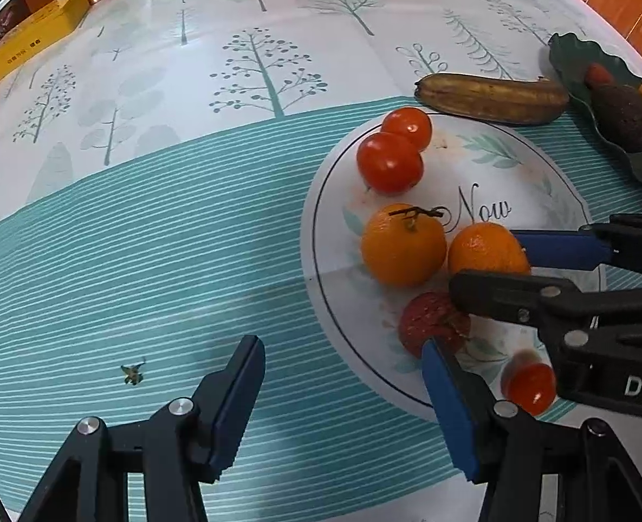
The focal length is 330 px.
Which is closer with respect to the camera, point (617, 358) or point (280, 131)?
point (617, 358)

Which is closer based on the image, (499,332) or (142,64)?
(499,332)

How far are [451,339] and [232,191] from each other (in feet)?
0.457

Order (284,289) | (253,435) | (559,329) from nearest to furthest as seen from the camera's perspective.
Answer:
(559,329)
(253,435)
(284,289)

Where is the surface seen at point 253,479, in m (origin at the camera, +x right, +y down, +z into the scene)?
(-0.033, 0.104, 0.132)

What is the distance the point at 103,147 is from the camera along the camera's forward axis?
19.9 cm

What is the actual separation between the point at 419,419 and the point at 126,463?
0.417ft

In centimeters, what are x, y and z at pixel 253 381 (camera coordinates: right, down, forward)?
(-2.3, 4.0, 10.5)

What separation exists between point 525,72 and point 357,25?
166mm

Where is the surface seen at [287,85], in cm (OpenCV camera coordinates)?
(-2.5, -12.6, 21.5)

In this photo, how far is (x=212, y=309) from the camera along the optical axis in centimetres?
16.0

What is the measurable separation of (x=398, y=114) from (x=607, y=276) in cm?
18.0

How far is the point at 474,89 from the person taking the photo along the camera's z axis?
18.0 cm

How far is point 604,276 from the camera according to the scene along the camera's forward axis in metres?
0.166

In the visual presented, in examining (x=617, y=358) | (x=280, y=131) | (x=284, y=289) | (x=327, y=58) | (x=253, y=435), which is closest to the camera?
(x=617, y=358)

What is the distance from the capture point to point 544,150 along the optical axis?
20.0cm

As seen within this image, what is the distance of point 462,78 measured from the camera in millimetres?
183

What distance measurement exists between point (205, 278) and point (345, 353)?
81mm

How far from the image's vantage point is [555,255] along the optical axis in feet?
0.438

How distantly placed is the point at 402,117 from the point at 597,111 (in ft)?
0.638

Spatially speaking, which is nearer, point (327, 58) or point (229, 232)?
point (229, 232)

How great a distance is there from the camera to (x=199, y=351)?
0.153 meters

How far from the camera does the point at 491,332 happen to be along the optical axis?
0.511 ft
